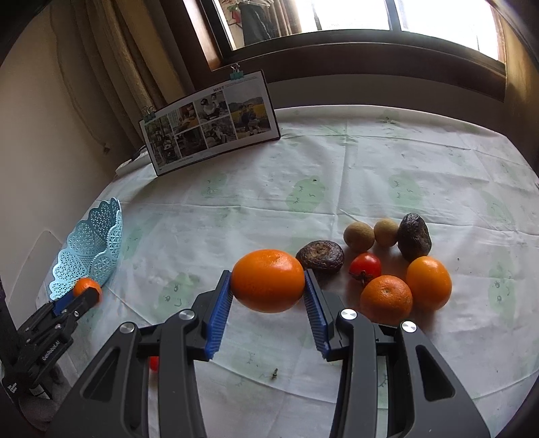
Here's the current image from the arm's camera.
The orange at x=268, y=280 — how wide is it in reality? Answer: approximately 1.5 in
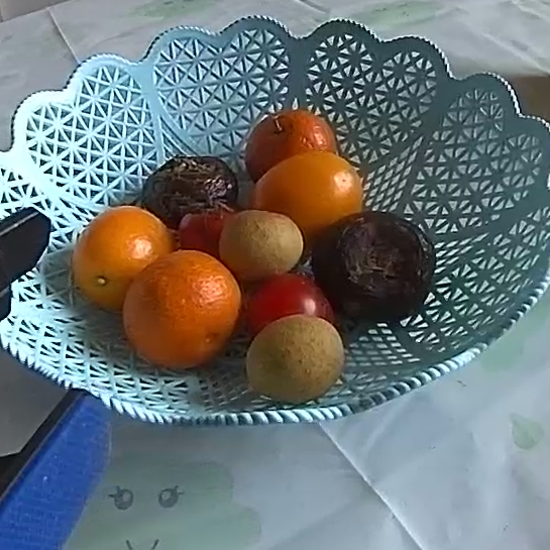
The dark fruit at x=371, y=260 — how wide is it in reality? Answer: approximately 1.7 in
